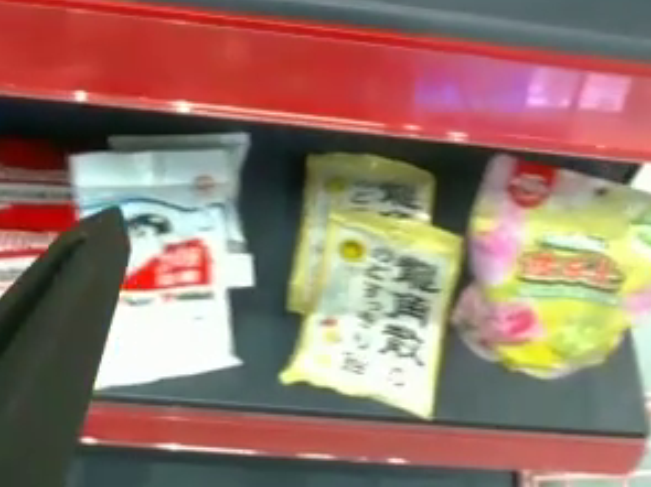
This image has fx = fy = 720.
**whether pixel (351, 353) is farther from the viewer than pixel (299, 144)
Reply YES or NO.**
NO

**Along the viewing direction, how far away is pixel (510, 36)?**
27.8 cm

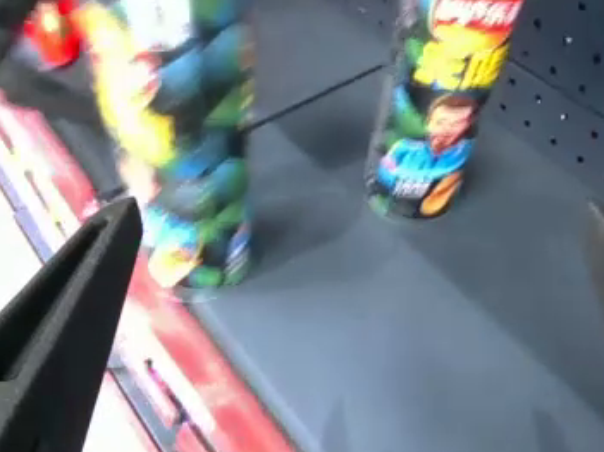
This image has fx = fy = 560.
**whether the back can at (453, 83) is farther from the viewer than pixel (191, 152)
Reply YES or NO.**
YES

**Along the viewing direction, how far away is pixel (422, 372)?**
31.7 cm

